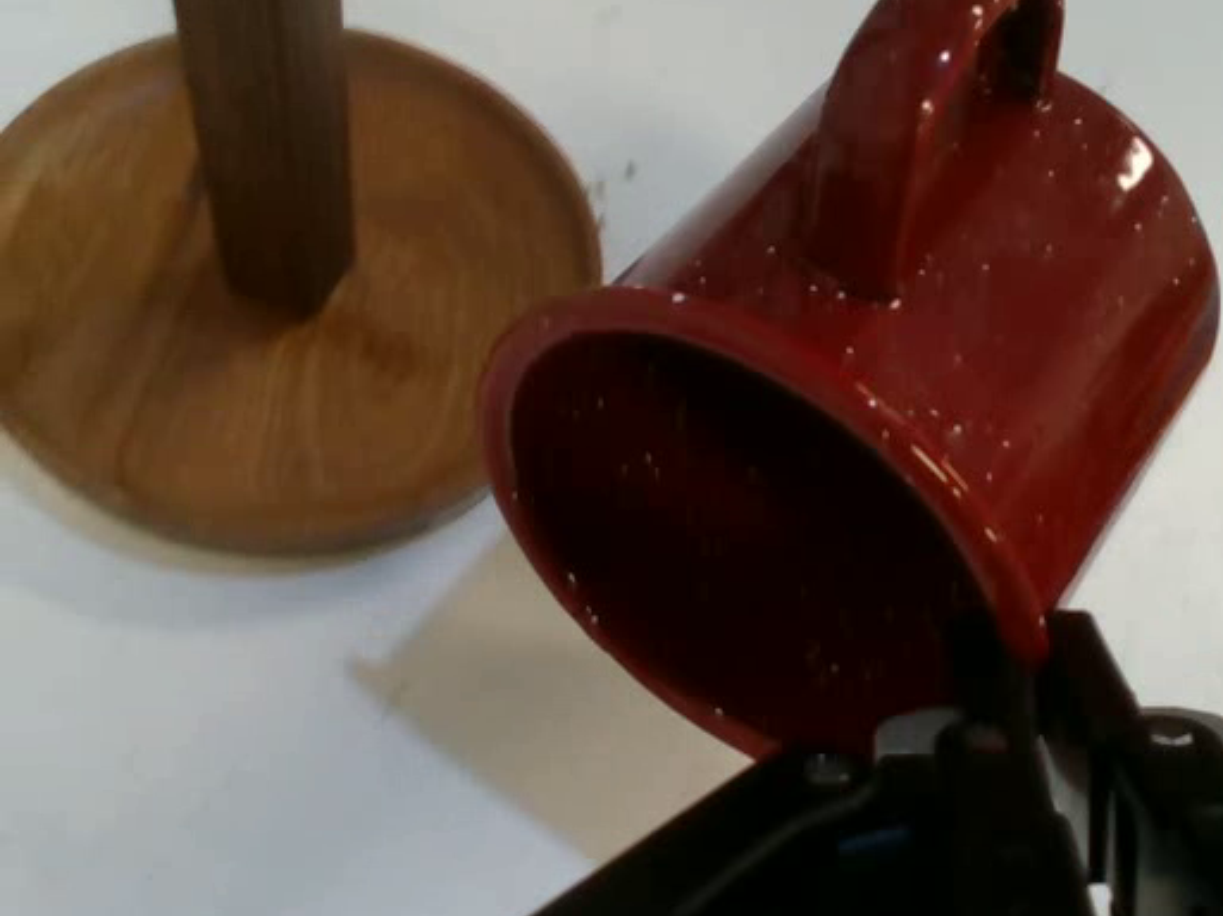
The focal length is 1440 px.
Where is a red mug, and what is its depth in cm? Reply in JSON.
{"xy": [854, 418], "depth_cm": 16.1}
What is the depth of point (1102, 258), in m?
0.189
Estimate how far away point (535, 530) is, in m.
0.212
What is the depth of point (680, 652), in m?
0.227
